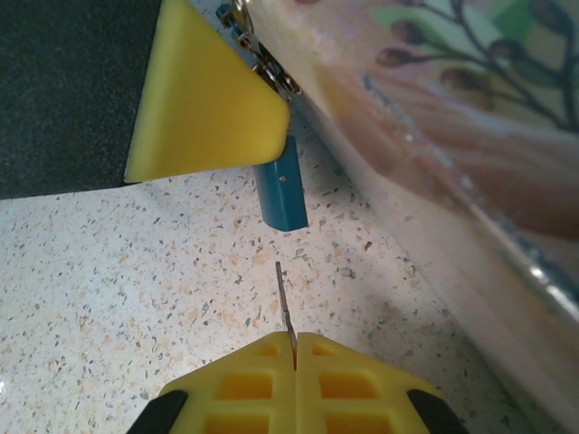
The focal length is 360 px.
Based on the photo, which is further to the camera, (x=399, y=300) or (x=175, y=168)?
(x=399, y=300)

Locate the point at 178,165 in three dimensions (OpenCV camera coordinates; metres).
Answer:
(-0.021, -0.010, 0.068)

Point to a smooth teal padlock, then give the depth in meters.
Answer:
(282, 194), 0.093 meters

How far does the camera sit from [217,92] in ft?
0.226

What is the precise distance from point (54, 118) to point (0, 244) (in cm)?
22.0

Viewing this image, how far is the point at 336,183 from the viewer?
0.140m

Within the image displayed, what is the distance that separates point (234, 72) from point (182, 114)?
0.58 inches

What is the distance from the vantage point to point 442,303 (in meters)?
0.108

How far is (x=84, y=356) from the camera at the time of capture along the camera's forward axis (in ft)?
0.520

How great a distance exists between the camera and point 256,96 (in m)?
0.078

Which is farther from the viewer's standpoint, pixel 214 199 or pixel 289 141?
pixel 214 199

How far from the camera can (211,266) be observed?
0.150 metres

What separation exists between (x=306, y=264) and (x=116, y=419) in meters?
0.099

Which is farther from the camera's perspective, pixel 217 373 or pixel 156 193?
pixel 156 193

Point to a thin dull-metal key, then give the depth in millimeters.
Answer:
(284,303), 129 millimeters

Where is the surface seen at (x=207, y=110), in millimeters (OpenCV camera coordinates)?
(-16, -21, 68)

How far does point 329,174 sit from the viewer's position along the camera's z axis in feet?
0.470

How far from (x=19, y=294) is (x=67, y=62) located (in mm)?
192

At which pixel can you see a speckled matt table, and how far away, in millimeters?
(136, 271), 166 millimeters

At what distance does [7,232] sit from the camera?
8.68 inches
